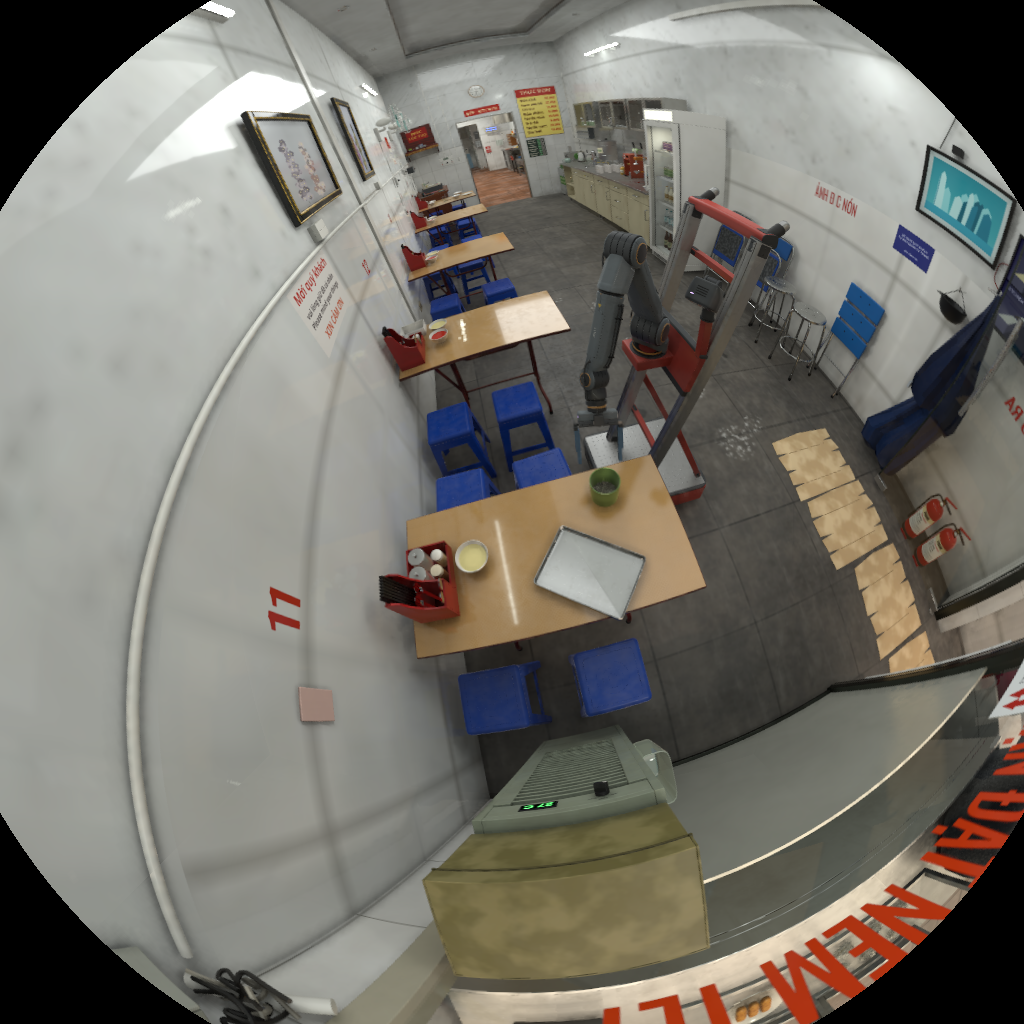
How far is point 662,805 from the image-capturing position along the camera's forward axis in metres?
0.445

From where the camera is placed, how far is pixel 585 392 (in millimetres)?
1049

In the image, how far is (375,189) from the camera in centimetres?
209.0

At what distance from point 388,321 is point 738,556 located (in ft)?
8.282

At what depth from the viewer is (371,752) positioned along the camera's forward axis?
2.560ft

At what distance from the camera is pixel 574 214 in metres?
4.592

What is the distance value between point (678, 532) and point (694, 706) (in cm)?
99.6

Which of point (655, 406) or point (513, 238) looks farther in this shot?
point (513, 238)

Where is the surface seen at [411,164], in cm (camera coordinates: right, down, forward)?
(-199.8, -690.9, 451.2)

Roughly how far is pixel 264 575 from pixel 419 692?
79.0cm

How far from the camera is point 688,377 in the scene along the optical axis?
3.737 ft

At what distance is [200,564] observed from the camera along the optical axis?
475mm

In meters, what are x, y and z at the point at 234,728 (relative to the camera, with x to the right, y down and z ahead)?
(-0.497, 0.387, 0.420)

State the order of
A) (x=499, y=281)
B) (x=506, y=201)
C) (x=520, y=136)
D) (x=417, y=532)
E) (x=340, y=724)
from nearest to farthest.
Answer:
(x=340, y=724), (x=417, y=532), (x=499, y=281), (x=520, y=136), (x=506, y=201)

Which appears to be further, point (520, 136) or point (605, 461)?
point (520, 136)

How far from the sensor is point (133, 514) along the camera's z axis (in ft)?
1.123

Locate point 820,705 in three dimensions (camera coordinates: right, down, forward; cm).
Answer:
(154.6, 97.0, 112.8)

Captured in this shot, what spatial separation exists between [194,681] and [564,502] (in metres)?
1.215

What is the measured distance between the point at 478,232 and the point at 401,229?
1883 mm

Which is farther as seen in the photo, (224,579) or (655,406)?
(655,406)

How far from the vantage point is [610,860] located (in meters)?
0.304

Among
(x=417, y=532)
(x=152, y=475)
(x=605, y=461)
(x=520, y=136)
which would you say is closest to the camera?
(x=152, y=475)

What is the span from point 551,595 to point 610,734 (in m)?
0.694
